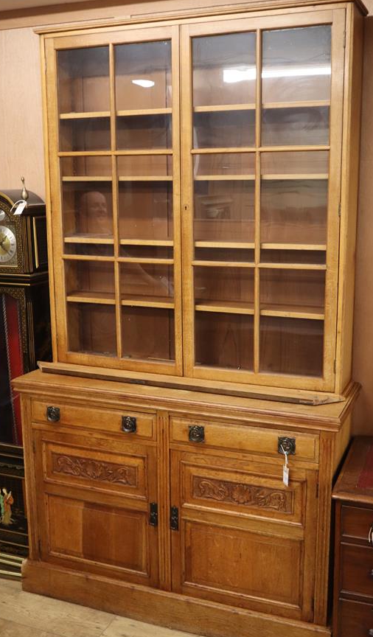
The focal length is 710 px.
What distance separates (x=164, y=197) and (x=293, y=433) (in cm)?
97

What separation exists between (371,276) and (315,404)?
0.55 metres

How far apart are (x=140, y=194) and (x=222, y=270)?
0.43 meters

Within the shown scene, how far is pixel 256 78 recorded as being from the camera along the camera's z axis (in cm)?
237

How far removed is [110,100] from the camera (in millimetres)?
2591

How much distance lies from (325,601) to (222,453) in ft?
2.00

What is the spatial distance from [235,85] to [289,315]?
807 millimetres

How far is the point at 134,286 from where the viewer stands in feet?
8.93

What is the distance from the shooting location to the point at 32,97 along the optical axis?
312 cm

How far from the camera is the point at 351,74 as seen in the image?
7.42 ft

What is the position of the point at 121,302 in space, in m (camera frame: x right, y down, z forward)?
(-0.25, -0.06, 2.73)

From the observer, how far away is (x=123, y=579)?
2.74 meters

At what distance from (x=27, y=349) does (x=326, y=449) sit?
4.29ft

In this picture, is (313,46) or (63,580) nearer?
(313,46)

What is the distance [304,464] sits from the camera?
2375 millimetres

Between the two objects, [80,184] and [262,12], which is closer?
[262,12]

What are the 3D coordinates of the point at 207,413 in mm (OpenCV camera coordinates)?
(74, 334, 2488)

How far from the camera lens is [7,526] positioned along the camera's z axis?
3086 millimetres

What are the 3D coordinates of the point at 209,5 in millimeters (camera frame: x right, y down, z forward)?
(89, -1193, 2712)

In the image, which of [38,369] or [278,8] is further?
[38,369]

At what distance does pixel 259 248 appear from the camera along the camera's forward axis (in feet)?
8.10
